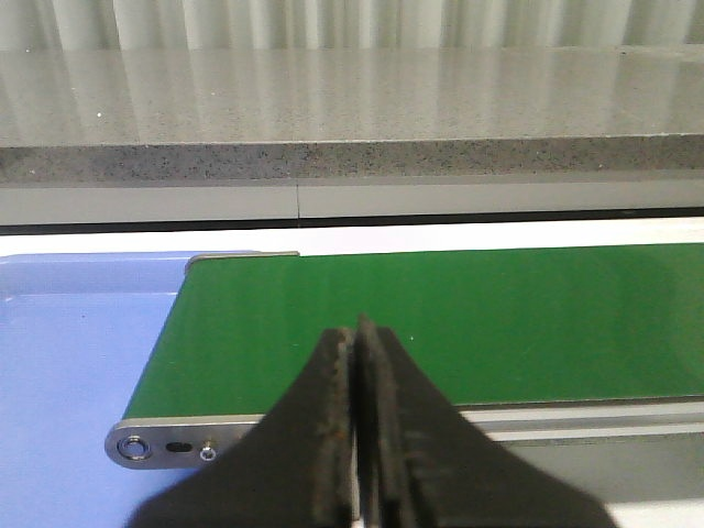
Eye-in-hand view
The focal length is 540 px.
Q: please estimate depth for pixel (x=255, y=491)
a: 100 mm
b: 58 mm
A: b
Q: How far does pixel (x=352, y=413) lie from the point of view of this shot?
a: 28 mm
b: 52 mm
c: 15 mm
d: 99 mm
A: d
Q: Out of pixel (x=109, y=48) and pixel (x=558, y=341), which is closer in?
a: pixel (x=558, y=341)
b: pixel (x=109, y=48)
A: a
